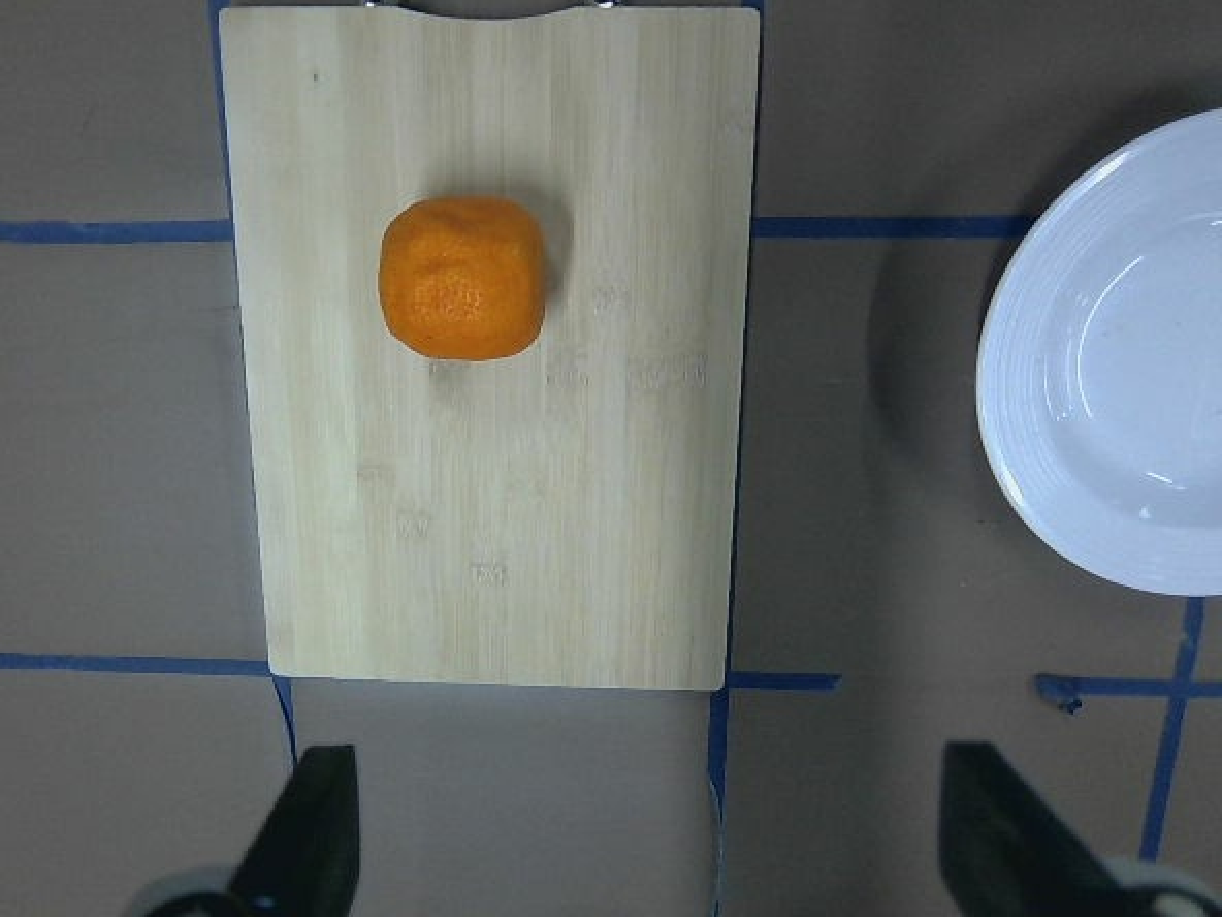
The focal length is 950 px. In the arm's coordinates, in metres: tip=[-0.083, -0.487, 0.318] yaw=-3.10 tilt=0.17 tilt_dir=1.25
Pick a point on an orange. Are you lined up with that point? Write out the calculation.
Orange: at (463, 275)
Spot straight below the gripper: (630, 375)
Offset right in the image ≈ -0.069 m
Offset up in the image ≈ 0.056 m
Image right, in the arm's axes = (cos(yaw), sin(yaw)) = (cos(-3.10), sin(-3.10)) = (-0.999, -0.042)
Image up, in the arm's axes = (-sin(yaw), cos(yaw)) = (0.042, -0.999)
Move = offset right * image right + offset up * image up = -0.069 * (-0.999, -0.042) + 0.056 * (0.042, -0.999) = (0.071, -0.053) m
Target = tip + move = (-0.083, -0.487) + (0.071, -0.053) = (-0.012, -0.540) m
Distance to move = sqrt(0.071^2 + (-0.053)^2) = 0.089 m
Lined up (within 0.02 m)? 0.089 >= 0.02, so no
